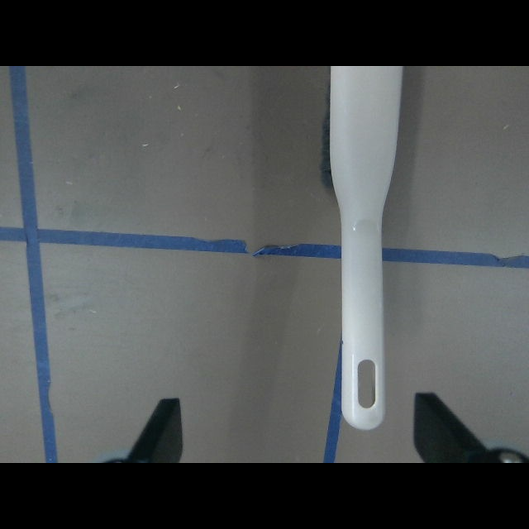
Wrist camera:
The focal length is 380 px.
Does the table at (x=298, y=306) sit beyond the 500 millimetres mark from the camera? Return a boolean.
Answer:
false
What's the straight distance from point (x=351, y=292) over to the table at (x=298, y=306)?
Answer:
Looks like 79 millimetres.
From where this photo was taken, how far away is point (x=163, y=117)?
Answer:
255 millimetres.
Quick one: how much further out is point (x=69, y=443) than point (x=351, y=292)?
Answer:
Around 99 millimetres, I think.
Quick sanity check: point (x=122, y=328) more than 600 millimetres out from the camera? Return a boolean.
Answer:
false
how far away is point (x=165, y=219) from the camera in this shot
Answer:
About 273 millimetres from the camera.
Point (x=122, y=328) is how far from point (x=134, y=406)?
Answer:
They're about 69 millimetres apart.
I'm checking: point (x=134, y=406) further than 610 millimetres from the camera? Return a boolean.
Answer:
false
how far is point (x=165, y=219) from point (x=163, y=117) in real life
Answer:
It's about 68 millimetres.
